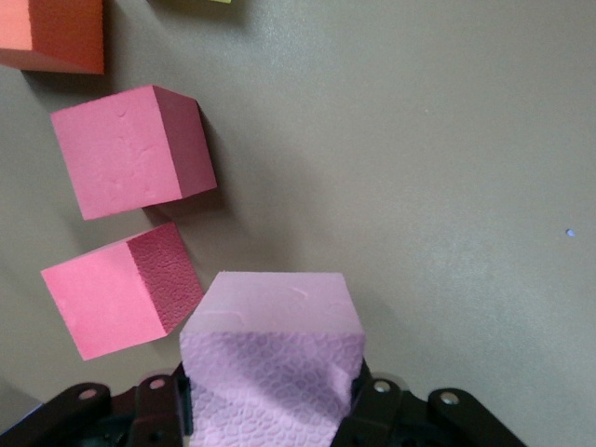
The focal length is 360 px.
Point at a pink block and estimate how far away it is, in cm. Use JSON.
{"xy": [133, 144], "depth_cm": 18.8}
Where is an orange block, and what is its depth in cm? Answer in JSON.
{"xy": [47, 34], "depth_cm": 19.2}
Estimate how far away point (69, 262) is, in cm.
20.7
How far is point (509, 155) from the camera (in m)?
0.225
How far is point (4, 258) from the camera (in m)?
0.277
